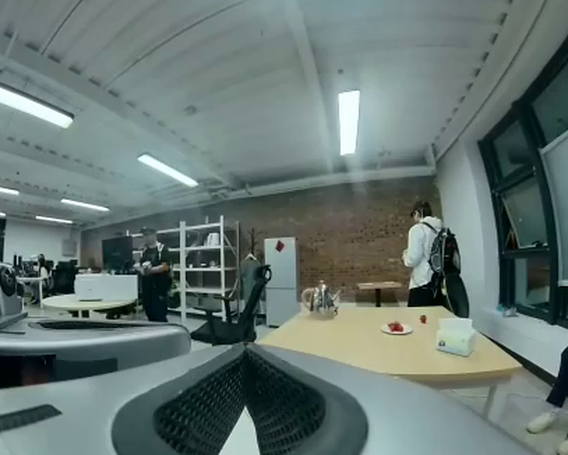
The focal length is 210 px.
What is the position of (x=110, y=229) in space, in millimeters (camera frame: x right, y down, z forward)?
(-5376, -16, 5264)

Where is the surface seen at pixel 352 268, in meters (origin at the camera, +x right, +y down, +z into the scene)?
(1.204, 0.703, 3.620)

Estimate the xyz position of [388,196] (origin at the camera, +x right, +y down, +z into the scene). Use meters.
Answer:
(1.869, -0.567, 3.658)

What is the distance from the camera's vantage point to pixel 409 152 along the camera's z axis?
3.436 meters

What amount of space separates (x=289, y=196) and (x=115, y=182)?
139.32 inches

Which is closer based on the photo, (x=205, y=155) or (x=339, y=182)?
(x=205, y=155)

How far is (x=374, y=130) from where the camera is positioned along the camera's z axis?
9.277ft

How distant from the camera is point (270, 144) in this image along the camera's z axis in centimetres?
309.4

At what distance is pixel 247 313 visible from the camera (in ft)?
5.891

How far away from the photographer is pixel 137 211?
5.125 meters

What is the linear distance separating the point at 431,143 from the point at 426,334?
3.376 m

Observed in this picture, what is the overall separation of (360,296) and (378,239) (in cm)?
102.9

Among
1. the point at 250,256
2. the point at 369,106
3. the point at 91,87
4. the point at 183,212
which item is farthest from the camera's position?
the point at 183,212

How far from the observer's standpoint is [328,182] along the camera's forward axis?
3723 mm

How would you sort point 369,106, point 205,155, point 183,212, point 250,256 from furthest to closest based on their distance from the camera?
point 183,212
point 250,256
point 205,155
point 369,106

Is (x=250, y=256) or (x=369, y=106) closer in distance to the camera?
(x=369, y=106)

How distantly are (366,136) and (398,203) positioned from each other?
1.349 meters

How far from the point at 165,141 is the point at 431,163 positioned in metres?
4.078

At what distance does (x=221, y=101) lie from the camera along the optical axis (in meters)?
2.084

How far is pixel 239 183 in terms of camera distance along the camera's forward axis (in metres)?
4.264

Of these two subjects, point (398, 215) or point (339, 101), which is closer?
point (339, 101)

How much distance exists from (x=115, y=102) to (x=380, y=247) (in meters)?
4.251

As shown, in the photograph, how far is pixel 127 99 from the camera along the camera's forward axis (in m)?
1.714
